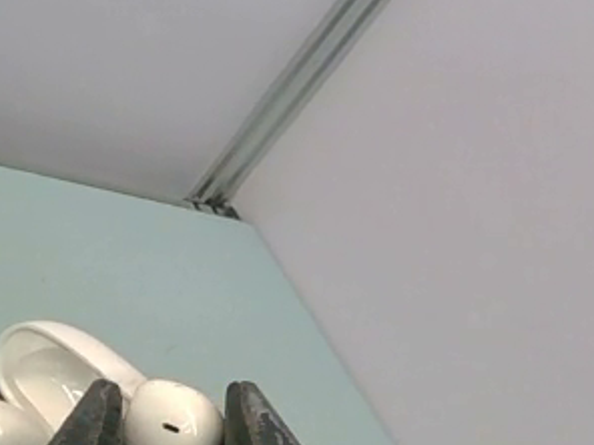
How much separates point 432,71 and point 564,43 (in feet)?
0.432

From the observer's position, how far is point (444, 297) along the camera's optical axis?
84.2 cm

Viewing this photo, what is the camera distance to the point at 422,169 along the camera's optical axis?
34.67 inches

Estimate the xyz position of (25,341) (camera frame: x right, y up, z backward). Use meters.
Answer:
(-0.052, -0.023, -0.160)

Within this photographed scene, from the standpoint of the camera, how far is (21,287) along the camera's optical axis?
65.0 centimetres

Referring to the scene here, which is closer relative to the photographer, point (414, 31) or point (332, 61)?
point (414, 31)

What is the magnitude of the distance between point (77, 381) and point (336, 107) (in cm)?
83.0

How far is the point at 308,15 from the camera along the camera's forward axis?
94.9 cm

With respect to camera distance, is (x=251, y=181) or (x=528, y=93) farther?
(x=251, y=181)

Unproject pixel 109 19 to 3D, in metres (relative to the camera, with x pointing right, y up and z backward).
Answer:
(-0.178, 0.191, -0.815)

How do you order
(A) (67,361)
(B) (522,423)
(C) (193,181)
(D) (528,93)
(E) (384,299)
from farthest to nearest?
(C) (193,181) > (E) (384,299) > (D) (528,93) > (B) (522,423) > (A) (67,361)

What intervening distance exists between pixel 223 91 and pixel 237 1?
0.112 metres

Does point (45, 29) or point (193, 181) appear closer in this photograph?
point (45, 29)

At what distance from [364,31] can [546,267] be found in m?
0.332

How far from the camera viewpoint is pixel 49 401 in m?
0.153

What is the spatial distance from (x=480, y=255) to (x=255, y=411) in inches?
28.51

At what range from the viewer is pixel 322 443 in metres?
0.758

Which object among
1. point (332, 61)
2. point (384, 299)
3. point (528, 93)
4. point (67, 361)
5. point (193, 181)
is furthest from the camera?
point (193, 181)

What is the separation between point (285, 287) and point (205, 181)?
0.188 meters

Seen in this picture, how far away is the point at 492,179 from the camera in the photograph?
2.729ft

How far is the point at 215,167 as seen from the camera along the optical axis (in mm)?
1041

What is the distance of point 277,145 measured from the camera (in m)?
1.014

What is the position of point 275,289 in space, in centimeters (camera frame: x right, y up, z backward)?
(-2.5, -7.2, -92.4)
